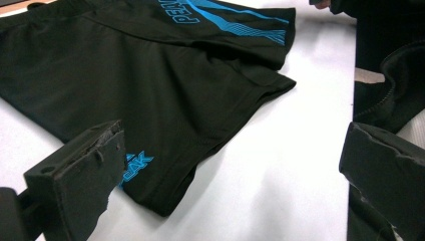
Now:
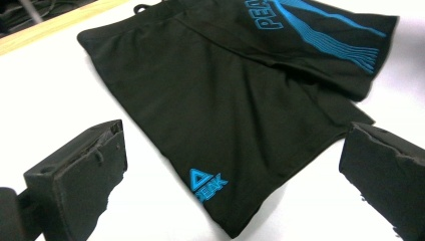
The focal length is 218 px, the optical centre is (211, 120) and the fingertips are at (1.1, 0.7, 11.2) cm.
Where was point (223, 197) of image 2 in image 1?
[148, 174]
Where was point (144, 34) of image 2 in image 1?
[42, 29]
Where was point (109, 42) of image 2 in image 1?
out of view
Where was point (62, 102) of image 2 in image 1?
out of view
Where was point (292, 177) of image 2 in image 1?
[229, 141]
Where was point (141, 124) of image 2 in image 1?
[35, 115]
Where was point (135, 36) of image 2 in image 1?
[29, 31]
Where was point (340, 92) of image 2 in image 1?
[260, 64]
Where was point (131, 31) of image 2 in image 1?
[23, 26]
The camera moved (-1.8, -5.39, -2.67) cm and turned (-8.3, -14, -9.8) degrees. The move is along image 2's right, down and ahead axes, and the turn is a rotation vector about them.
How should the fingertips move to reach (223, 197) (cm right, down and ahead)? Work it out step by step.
Same point in image 1: (148, 174)
Lens distortion: small
Corrected for the turn = (148, 174) rotated by (8.3, 14, 9.8) degrees = (198, 134)
Shift in y = 134 − 197 = -63 px
Pixels from centre = 134 − 120 = 14 px
Depth = (focal length × move down − pixels from centre × move ahead) ÷ shift = (218 × (-5.39) − 14 × (-2.67)) ÷ (-63) = (-1175.02 − (-37.38)) ÷ (-63) = -1137.64 ÷ (-63) = 18.1 cm
Right of the camera = (x − centre x) × depth ÷ focal length = (223 − 211) × 18.1 ÷ 218 = 1.0 cm
Down from the camera = (y − centre y) × depth ÷ focal length = (197 − 120) × 18.1 ÷ 218 = 6.4 cm
Offset = (right, down, depth) − fingertips = (1.0, 6.4, 18.1) − (1.1, 0.7, 11.2) = (-0.1, 5.7, 6.9) cm
Would closing now pinch that exact spot? no
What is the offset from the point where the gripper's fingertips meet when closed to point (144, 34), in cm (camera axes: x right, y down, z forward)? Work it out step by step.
Same point in image 1: (42, 29)
Lens distortion: small
Corrected for the turn = (42, 29) rotated by (8.3, 14, 9.8) degrees = (124, -17)
Shift in y = -17 − 34 = -51 px
Pixels from centre = -17 − 120 = -137 px
Depth = (focal length × move down − pixels from centre × move ahead) ÷ shift = (218 × (-5.39) − (-137) × (-2.67)) ÷ (-51) = (-1175.02 − 365.79) ÷ (-51) = -1540.81 ÷ (-51) = 30.2 cm
Right of the camera = (x − centre x) × depth ÷ focal length = (144 − 211) × 30.2 ÷ 218 = -9.3 cm
Down from the camera = (y − centre y) × depth ÷ focal length = (34 − 120) × 30.2 ÷ 218 = -11.9 cm
Offset = (right, down, depth) − fingertips = (-9.3, -11.9, 30.2) − (1.1, 0.7, 11.2) = (-10.4, -12.6, 19.0) cm
Would closing now pinch that exact spot? no
